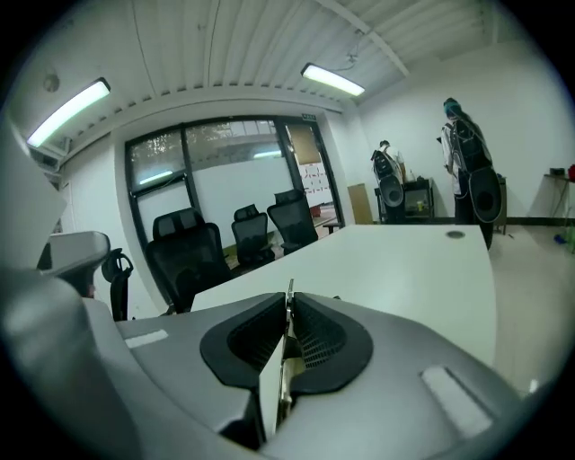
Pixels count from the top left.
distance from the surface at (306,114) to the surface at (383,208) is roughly 225 cm
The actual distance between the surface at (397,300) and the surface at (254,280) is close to 38 cm.
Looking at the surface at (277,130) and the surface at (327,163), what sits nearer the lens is the surface at (277,130).
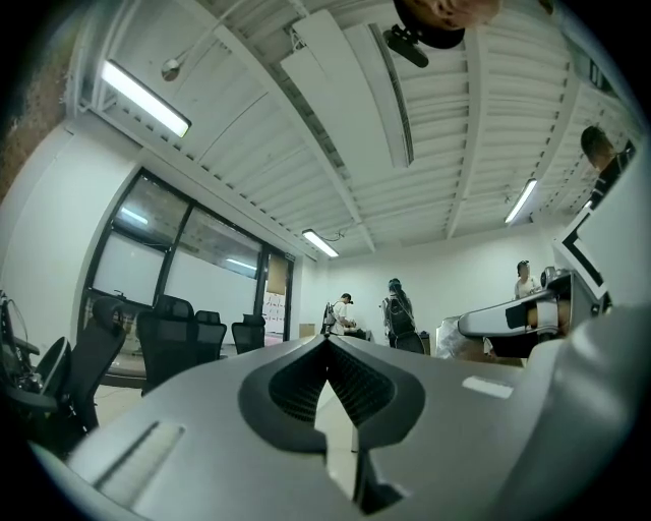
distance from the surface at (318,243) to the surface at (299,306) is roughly 151 cm
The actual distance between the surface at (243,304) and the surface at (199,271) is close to 92 cm.
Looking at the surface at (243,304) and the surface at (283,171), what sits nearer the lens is the surface at (283,171).
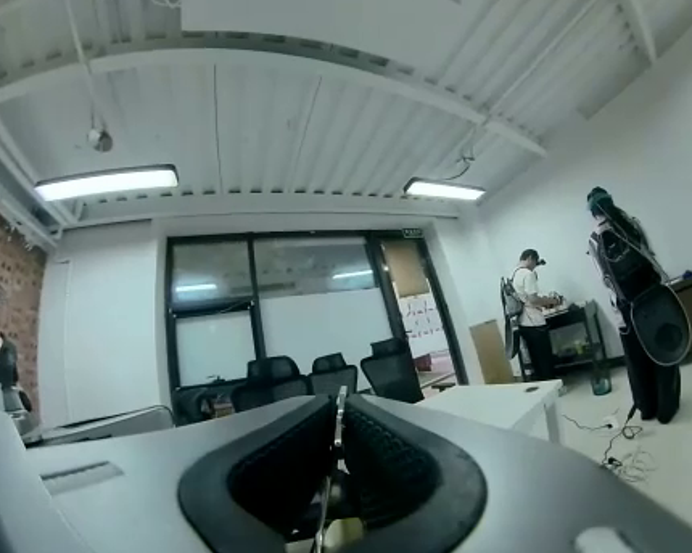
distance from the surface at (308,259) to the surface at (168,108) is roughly 208 cm
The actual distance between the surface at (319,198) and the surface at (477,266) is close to 251 cm.
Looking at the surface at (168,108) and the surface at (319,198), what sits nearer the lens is the surface at (168,108).
